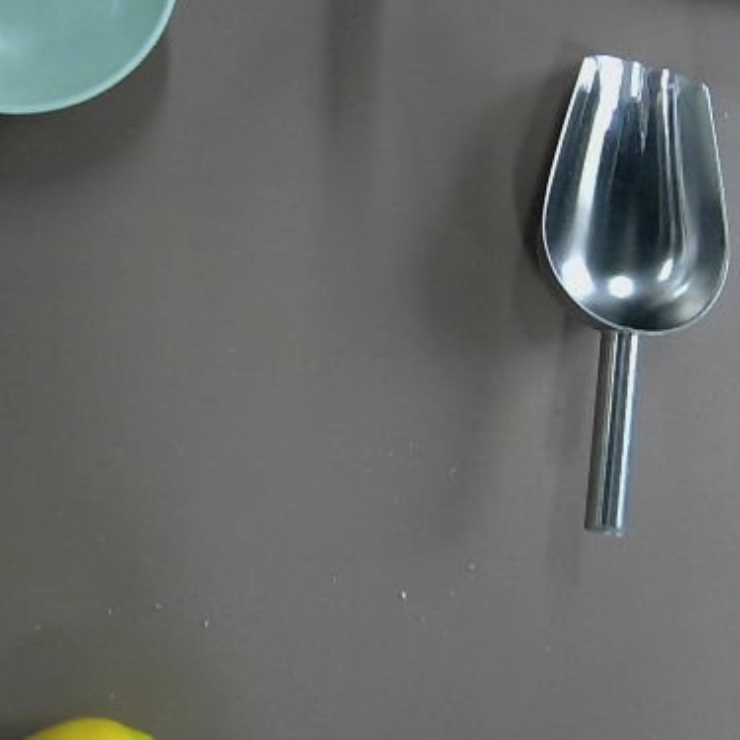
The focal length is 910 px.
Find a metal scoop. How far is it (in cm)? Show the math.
Position in the image: (632, 208)
Edge pixels: (568, 298), (719, 289)
Span in pixels = √((719 − 568)² + (298 − 289)²) = 151 px
Physical span ≈ 7.5 cm
Depth = focal length × physical span ÷ span in pixels = 910 × 7.5 ÷ 151 = 45.2 cm
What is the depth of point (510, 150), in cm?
47.1
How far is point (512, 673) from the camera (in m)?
0.468
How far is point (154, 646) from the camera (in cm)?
43.3
